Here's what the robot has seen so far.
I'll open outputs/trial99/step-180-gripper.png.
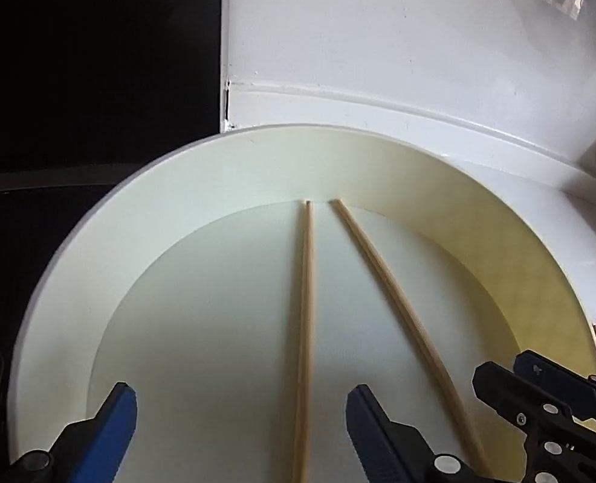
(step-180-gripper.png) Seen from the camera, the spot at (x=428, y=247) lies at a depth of 24.6 centimetres.
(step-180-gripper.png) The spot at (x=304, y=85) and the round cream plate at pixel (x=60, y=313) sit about 27.8 centimetres from each other.
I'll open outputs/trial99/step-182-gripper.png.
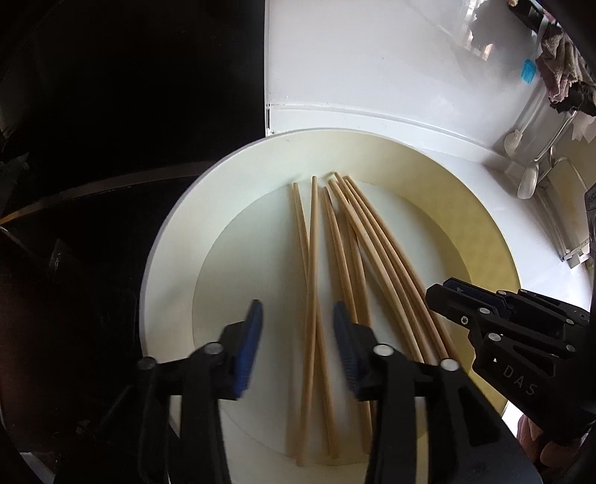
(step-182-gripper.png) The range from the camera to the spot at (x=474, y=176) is 31.1 centimetres.
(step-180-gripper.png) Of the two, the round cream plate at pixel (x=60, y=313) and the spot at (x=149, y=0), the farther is the spot at (x=149, y=0).
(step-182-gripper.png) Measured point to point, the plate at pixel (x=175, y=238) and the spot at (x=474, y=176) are 45.7 centimetres apart.
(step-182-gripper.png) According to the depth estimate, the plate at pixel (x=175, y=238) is 13.4 centimetres from the camera.
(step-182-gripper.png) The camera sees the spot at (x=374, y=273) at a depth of 18.1 centimetres.
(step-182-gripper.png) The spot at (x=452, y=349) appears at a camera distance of 14.9 centimetres.
